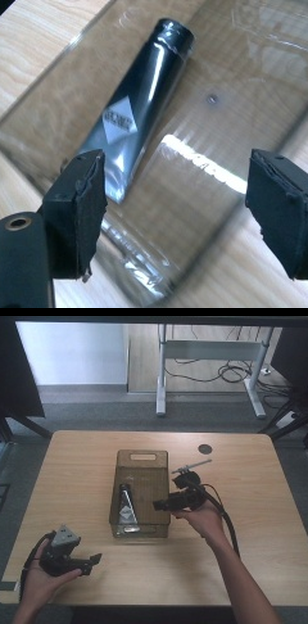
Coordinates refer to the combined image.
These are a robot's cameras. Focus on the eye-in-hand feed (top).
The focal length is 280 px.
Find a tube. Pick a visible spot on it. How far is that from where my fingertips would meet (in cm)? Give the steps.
Where the fingertips would meet: pixel (174, 169), depth ≈ 11.2 cm
Tube: pixel (138, 109), depth ≈ 21.8 cm
Ahead = object depth − fingertip depth = 21.8 − 11.2 = 10.6 cm
Right of the fingertips ≈ -2.0 cm
Down from the fingertips ≈ -4.1 cm
Total distance = √(ahead² + right² + down²) = √(10.6² + (-2.0)² + (-4.1)²) = 11.5 cm
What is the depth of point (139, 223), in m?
0.21
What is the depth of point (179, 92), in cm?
24.2
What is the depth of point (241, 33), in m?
0.24
